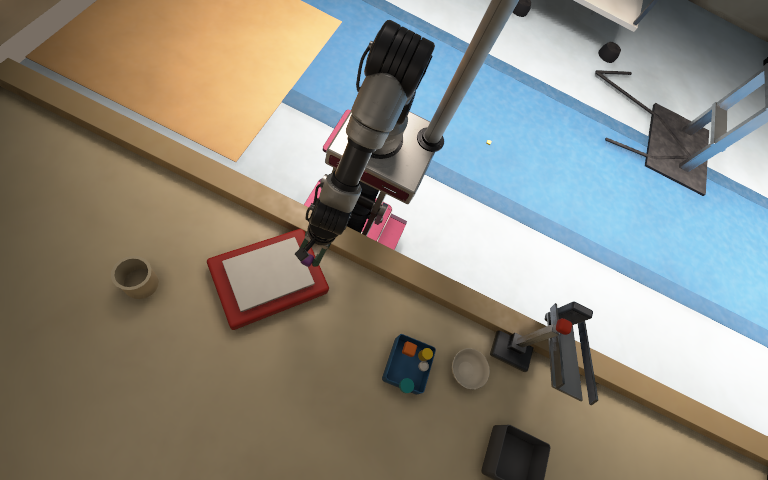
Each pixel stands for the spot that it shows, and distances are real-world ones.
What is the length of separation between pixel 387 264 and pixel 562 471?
2.645 feet

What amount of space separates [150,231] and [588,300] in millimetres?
2379

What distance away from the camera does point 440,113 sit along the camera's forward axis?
1.221 metres

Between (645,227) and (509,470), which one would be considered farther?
(645,227)

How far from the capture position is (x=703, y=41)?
13.386 feet

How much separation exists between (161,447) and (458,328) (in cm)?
88.6

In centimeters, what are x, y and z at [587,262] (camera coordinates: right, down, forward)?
(128.9, 14.2, 271.9)

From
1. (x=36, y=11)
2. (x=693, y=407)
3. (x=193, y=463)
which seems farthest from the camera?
(x=36, y=11)

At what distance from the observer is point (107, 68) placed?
8.135ft

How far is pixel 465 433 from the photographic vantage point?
4.123 ft

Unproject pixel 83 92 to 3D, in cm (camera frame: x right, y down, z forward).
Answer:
(-167.5, -82.2, 239.4)

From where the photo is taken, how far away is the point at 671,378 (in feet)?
8.266

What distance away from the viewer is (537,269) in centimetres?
261.1

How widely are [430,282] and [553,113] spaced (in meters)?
2.387

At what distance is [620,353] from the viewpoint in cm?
250.9

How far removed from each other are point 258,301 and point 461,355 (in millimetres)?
634

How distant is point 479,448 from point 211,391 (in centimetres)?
77.3

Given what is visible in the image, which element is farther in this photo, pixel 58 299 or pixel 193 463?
pixel 58 299

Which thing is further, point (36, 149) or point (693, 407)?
point (693, 407)

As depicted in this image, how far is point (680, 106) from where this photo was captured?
3591 mm

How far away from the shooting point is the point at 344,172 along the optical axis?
838 mm

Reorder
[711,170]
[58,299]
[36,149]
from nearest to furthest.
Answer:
[58,299], [36,149], [711,170]

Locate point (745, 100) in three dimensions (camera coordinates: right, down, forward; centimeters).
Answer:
(323.7, -124.9, 384.5)
